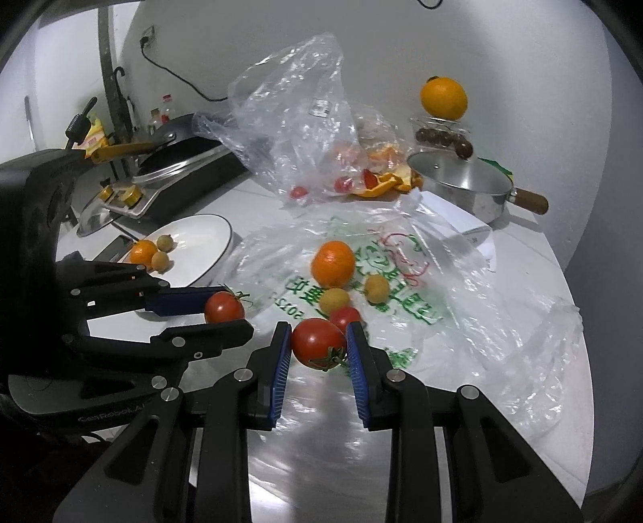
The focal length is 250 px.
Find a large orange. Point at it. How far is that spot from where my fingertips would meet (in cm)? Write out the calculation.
Where the fingertips would meet: at (320, 331), depth ≈ 12.9 cm
Large orange: at (333, 262), depth ≈ 21.9 cm
Ahead = object depth - fingertip depth = 21.9 - 12.9 = 9.0 cm
Right of the fingertips ≈ 1.3 cm
Down from the fingertips ≈ -3.7 cm
Total distance = √(ahead² + right² + down²) = √(9.0² + 1.3² + (-3.7)²) = 9.8 cm
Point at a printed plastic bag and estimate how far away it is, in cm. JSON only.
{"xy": [289, 128], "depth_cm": 34.3}
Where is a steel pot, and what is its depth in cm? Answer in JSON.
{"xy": [472, 184], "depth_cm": 28.8}
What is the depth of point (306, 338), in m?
0.113
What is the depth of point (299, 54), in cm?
27.8
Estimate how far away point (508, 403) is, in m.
0.116
